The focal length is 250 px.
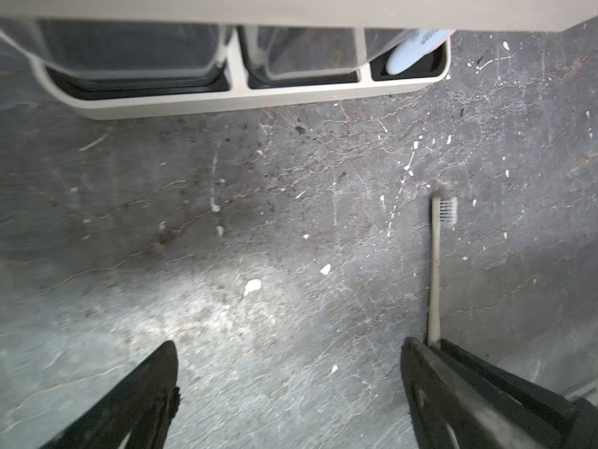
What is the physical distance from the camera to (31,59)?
0.334 ft

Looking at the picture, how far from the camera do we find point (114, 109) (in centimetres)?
10.9

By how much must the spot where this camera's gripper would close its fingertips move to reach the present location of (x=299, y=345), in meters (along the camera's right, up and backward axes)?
(0.003, -0.031, -0.080)

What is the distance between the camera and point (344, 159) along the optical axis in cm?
17.3

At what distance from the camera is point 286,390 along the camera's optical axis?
17.8 cm

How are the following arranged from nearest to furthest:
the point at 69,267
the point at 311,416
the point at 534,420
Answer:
1. the point at 69,267
2. the point at 534,420
3. the point at 311,416

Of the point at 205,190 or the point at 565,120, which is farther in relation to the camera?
the point at 565,120

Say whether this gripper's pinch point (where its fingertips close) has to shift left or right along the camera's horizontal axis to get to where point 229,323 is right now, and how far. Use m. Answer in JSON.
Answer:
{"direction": "left", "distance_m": 0.040}

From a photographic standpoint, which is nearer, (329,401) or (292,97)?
(292,97)

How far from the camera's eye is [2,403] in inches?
4.59

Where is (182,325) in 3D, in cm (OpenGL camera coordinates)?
(-6.7, -5.4, -14.4)

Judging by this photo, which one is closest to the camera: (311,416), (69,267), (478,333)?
(69,267)

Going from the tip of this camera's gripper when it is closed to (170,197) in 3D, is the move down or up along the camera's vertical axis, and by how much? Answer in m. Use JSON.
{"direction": "up", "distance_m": 0.061}

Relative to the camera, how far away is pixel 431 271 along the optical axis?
221mm

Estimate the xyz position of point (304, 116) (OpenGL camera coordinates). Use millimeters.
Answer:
(3, 64, -157)

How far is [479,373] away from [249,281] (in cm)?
16.8

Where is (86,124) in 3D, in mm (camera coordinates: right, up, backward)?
(-101, 44, -114)

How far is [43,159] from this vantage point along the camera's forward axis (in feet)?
0.360

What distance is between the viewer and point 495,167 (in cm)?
23.7

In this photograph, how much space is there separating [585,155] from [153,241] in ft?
1.467

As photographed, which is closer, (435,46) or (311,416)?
(435,46)

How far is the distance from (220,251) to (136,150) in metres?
0.066

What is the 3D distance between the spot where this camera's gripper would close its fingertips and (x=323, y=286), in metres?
0.085

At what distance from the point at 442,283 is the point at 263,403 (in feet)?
0.564

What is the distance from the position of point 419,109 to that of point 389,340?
17.2 centimetres

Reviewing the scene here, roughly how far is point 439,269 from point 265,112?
189mm

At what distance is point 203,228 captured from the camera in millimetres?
141
